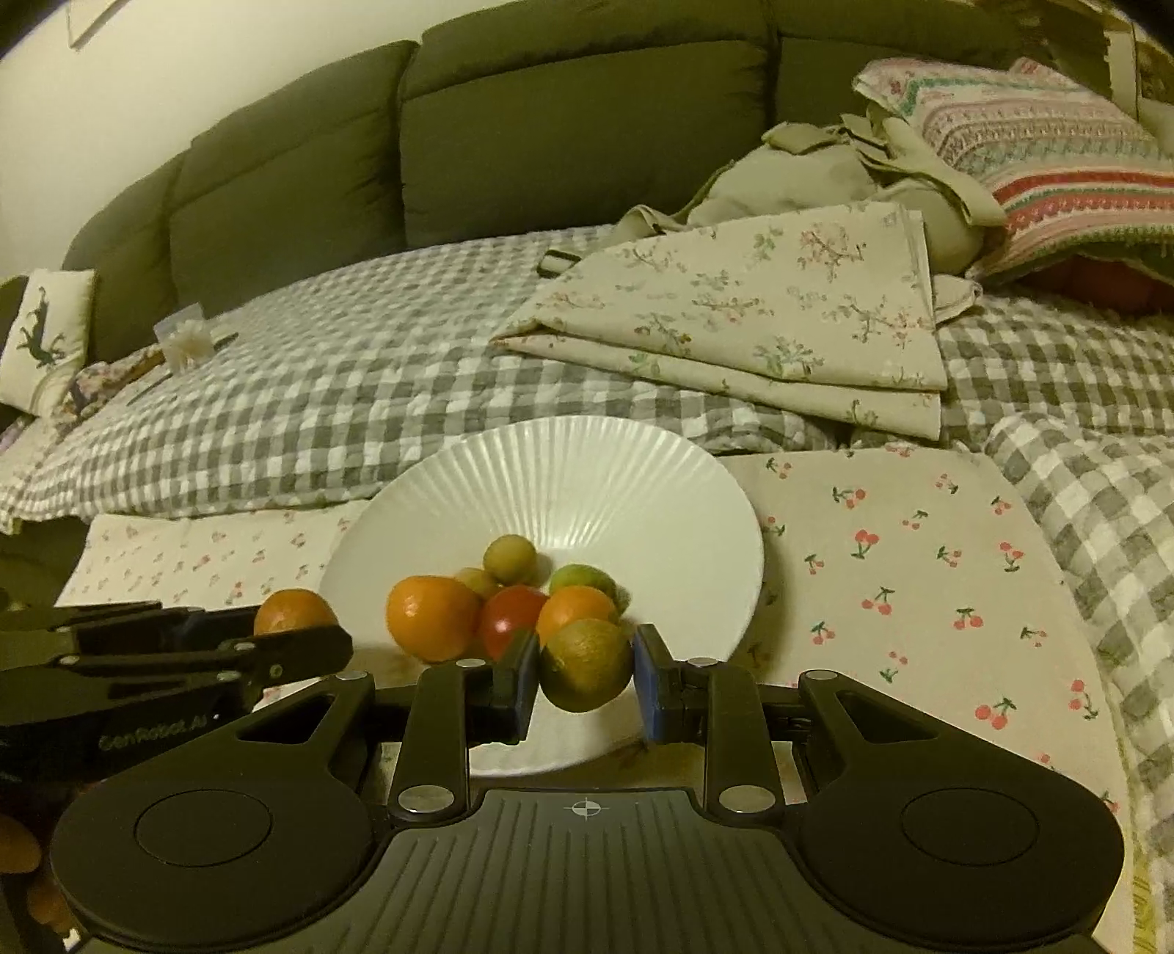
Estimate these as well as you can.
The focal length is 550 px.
**Making a collage where they overlap and the real depth order is kept, which of the yellow-green fruit at (511,558) or the green fruit at (585,664) goes in front?
1. the green fruit
2. the yellow-green fruit**
1.

**Would the yellow-green fruit at (511,558) take up less of the picture if it were relocated to the green fruit at (585,664)'s position?
1. no
2. yes**
1.

